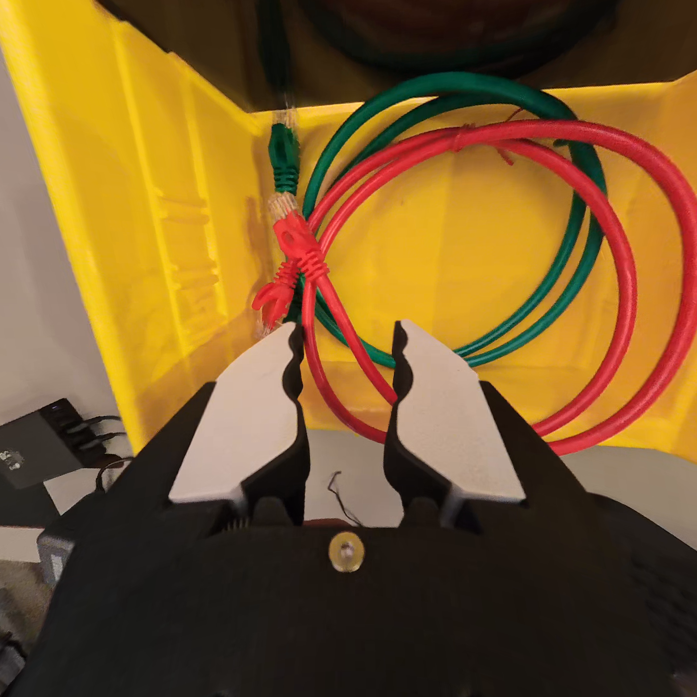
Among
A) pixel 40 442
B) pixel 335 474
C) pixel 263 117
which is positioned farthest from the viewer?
pixel 40 442

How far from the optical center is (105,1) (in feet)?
0.24

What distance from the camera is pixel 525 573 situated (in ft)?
0.15

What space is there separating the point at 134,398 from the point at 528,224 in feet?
0.61

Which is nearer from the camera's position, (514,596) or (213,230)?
(514,596)

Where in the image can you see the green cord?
(565,301)

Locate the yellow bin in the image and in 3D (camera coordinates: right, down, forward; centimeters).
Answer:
(158,226), at (-6.2, -4.0, 9.5)

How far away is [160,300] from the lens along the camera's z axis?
9.8 cm

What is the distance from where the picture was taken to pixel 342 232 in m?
0.16

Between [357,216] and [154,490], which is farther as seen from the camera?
[357,216]

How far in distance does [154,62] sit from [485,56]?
108 millimetres

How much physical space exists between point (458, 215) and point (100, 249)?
0.15 meters

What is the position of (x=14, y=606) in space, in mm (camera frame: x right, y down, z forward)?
(-1997, 1546, 1750)

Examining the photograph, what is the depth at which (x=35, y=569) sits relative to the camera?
1599 mm

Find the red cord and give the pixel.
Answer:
(626,286)

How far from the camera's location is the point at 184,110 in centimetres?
10.2

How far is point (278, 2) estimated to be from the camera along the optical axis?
75mm

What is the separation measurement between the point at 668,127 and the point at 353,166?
5.23 inches

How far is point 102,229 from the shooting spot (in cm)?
7.9

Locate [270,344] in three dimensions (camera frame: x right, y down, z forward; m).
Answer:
(-0.029, -0.001, 0.108)
